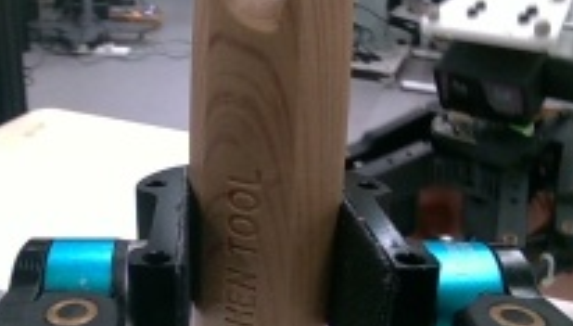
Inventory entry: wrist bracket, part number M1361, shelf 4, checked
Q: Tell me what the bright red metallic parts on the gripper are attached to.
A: The bright metallic parts on the gripper are turquoise blue, not red, and they are attached to its black parts.
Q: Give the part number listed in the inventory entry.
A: M1361
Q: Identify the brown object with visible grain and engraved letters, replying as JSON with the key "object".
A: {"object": "wooden tool handle"}
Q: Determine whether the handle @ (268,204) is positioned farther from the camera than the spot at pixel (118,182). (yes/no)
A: No.
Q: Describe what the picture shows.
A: A black robot gripper with shiny blue parts holds a piece of wood with engraved lettering upright, with a pale table and other robotic equipment in the background.
